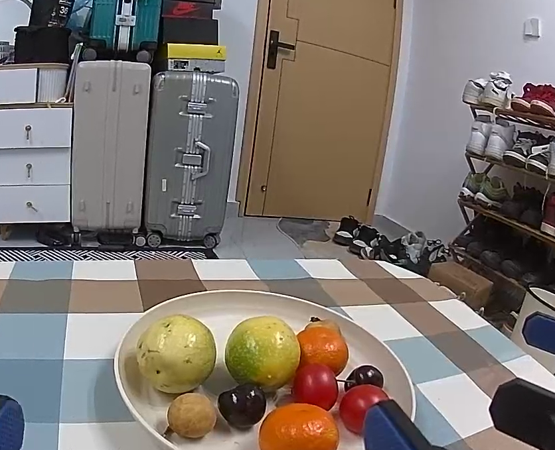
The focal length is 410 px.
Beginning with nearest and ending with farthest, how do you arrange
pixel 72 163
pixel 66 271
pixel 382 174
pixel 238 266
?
pixel 66 271 < pixel 238 266 < pixel 72 163 < pixel 382 174

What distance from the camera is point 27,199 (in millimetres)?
1556

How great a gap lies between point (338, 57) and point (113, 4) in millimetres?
1477

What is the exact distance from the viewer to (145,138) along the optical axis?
1.668 metres

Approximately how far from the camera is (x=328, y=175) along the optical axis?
2.751 metres

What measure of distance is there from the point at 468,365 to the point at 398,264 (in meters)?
1.753

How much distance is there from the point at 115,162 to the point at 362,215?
1.866m

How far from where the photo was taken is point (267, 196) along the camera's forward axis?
8.571 ft

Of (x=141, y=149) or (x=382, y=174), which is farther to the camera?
(x=382, y=174)

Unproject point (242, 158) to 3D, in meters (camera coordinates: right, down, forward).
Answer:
(-0.204, -0.406, 2.476)

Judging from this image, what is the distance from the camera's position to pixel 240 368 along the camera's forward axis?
0.873 feet

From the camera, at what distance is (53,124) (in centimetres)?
150.5

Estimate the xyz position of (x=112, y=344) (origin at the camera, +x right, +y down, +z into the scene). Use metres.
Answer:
(-0.135, 0.098, 0.306)

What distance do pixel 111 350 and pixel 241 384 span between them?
11.4 centimetres

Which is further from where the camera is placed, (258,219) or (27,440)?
(258,219)

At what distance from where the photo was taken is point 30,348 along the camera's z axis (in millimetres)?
270

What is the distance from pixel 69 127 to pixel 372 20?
2097 mm

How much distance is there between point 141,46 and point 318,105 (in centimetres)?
125.2

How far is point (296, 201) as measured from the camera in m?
2.709

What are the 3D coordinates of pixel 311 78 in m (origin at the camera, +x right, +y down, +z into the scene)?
(0.241, -0.931, 2.492)

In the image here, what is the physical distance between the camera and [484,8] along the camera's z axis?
78.29 inches

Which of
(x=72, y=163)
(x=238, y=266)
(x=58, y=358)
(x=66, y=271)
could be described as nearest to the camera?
(x=58, y=358)

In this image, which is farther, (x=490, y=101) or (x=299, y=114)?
(x=299, y=114)
